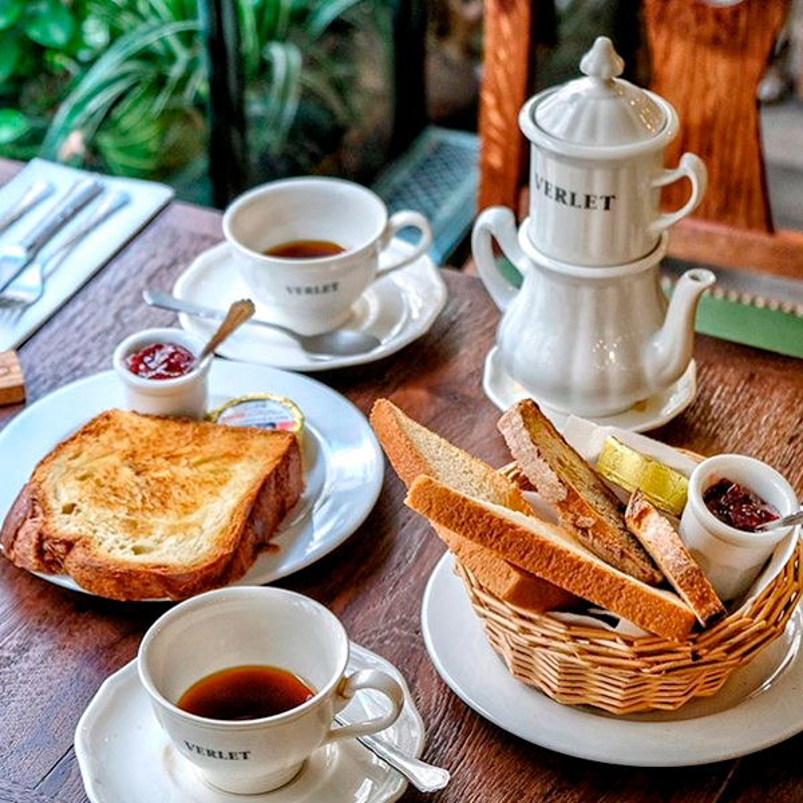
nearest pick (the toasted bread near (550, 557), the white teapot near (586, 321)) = the toasted bread
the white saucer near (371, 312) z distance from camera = 114.0 centimeters
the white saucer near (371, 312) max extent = 15.1 centimeters
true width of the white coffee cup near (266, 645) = 11.3 centimeters
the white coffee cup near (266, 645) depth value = 85.2 centimeters
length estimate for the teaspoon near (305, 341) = 13.3 centimeters
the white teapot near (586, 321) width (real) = 11.7 centimeters
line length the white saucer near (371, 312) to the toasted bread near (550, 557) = 34.2 centimeters
